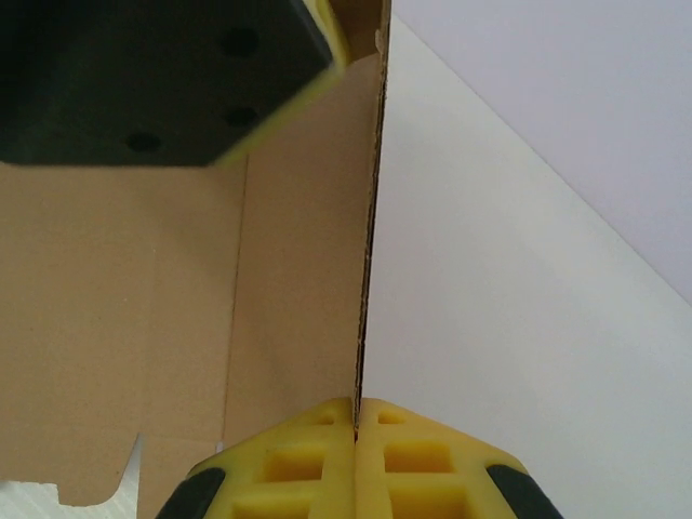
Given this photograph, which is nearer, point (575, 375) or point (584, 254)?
point (575, 375)

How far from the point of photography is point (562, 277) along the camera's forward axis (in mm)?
402

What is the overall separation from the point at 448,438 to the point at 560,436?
1.044 ft

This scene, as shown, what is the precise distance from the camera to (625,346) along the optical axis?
395mm

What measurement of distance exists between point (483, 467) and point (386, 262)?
27.7 cm

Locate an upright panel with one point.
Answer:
(292, 270)

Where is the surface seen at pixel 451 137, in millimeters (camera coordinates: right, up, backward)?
(103, 122, -425)

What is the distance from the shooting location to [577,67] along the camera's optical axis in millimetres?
393

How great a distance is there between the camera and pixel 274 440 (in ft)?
0.237

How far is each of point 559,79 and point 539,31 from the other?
4.9 centimetres

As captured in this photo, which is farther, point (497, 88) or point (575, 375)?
point (497, 88)

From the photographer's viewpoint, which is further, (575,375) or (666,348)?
(666,348)

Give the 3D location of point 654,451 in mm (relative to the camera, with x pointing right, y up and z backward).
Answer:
(262, -165, -358)

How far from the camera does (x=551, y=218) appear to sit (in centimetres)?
43.0

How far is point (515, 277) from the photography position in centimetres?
38.0

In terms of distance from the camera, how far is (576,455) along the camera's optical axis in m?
0.328

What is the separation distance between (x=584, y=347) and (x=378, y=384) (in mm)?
207

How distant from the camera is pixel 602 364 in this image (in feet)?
1.232
